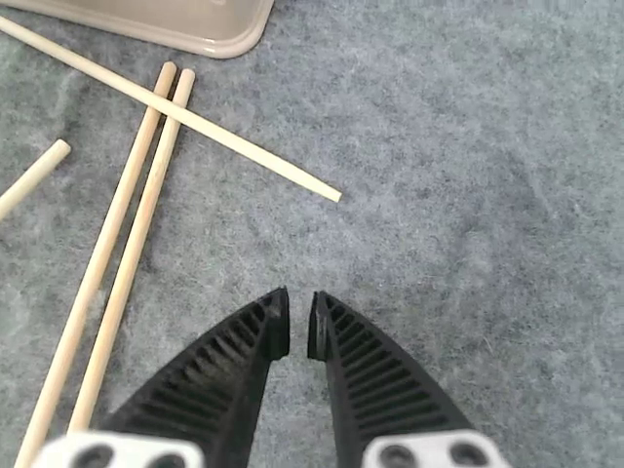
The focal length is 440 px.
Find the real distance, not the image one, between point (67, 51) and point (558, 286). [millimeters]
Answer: 221 millimeters.
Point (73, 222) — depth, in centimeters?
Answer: 16.5 centimeters.
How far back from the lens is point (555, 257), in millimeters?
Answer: 173 millimeters.
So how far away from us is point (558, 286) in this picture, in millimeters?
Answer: 169 millimeters.
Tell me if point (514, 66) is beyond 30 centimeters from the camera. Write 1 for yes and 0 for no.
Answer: 0
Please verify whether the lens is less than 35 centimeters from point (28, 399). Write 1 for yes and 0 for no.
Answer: 1
